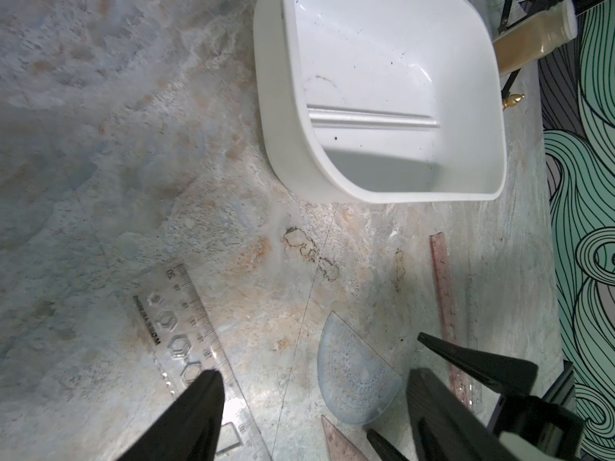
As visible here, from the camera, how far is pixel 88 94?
13.0 cm

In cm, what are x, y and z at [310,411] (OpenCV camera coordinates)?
(0.2, 12.2, 18.4)

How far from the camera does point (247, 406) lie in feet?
0.523

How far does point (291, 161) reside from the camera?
14.5 centimetres

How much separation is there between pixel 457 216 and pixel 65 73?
14.27 inches

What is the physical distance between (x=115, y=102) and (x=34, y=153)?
40 mm

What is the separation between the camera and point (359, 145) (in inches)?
8.95

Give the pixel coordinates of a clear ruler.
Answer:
[187, 319]

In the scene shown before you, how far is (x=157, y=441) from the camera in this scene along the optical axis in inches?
2.50

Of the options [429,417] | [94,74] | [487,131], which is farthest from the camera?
[487,131]

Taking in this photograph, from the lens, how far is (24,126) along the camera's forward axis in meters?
0.118

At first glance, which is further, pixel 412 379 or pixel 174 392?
pixel 174 392

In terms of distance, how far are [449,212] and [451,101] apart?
11.7cm

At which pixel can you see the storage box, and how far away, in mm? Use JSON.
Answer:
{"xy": [291, 139], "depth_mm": 135}

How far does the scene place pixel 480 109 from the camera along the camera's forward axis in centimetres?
26.0

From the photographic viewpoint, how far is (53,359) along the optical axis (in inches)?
4.58

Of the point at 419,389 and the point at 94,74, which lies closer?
the point at 419,389

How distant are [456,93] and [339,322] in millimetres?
255

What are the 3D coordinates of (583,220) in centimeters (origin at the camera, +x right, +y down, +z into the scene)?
(61.1, -2.1, 55.0)
